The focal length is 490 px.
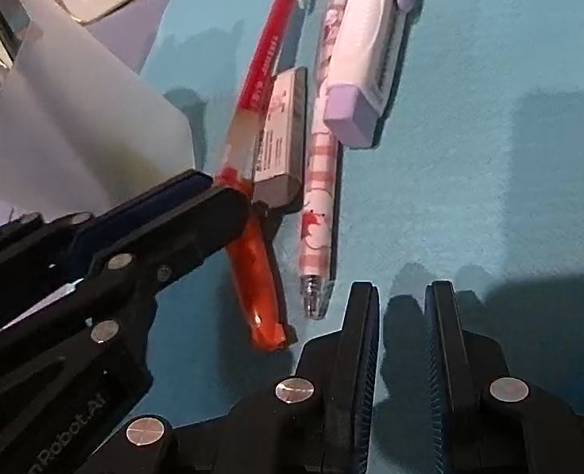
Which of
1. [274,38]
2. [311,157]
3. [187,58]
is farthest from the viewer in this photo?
[187,58]

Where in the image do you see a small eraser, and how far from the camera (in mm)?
[282, 136], 173 mm

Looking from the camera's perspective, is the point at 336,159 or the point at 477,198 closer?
the point at 477,198

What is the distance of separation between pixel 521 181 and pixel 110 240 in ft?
0.418

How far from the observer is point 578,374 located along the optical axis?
0.354ft

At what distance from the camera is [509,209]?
0.132 metres

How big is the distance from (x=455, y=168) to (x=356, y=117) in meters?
0.035

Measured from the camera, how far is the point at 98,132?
164mm

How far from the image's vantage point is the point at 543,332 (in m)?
0.116

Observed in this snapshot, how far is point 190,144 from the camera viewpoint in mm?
210

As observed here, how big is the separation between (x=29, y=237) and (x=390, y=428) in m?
0.126

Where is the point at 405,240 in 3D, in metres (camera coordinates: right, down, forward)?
(0.034, 0.001, 0.147)

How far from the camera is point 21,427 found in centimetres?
8.1

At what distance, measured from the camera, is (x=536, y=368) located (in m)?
0.115

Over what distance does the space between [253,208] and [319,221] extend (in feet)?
0.094

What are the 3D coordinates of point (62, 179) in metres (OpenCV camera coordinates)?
(-0.084, -0.018, 0.162)

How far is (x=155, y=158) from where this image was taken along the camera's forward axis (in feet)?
0.618

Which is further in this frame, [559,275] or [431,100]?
[431,100]
